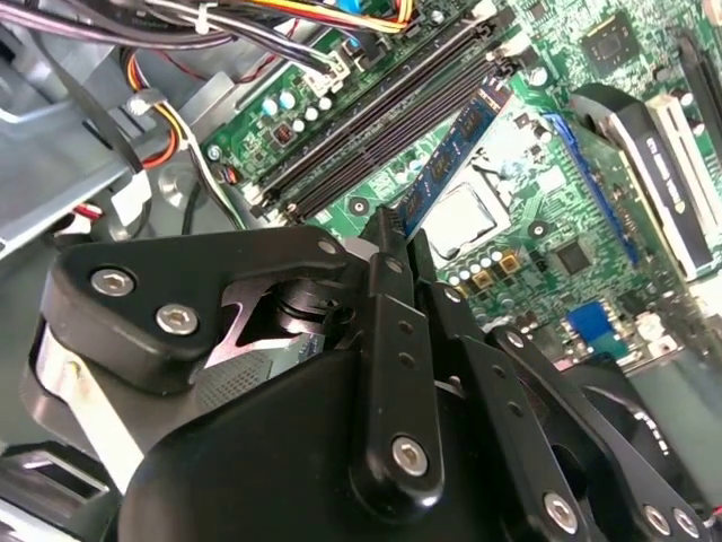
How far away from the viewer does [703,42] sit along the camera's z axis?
20.6 cm

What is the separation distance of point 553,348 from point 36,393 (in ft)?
0.939

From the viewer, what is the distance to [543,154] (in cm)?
23.9

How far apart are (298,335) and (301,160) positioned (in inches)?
4.77

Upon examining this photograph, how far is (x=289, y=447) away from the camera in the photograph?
0.066 metres

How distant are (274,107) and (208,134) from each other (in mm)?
48

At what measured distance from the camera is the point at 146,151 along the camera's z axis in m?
0.212

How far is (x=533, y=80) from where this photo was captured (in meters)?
0.219

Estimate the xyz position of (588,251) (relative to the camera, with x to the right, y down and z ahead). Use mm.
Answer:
(138, -10, 267)

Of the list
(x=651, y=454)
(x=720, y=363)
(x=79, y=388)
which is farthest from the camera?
(x=720, y=363)

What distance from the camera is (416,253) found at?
148mm

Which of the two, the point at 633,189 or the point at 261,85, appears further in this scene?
the point at 261,85

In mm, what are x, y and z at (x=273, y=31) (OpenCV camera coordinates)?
(-33, -90, 169)

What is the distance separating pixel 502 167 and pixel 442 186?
4.23 inches

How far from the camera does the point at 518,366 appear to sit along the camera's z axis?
11.3 centimetres

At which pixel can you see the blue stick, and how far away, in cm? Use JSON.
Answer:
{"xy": [451, 158], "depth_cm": 15.2}

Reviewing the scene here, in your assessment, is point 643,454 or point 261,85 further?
point 261,85

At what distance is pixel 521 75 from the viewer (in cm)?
21.9
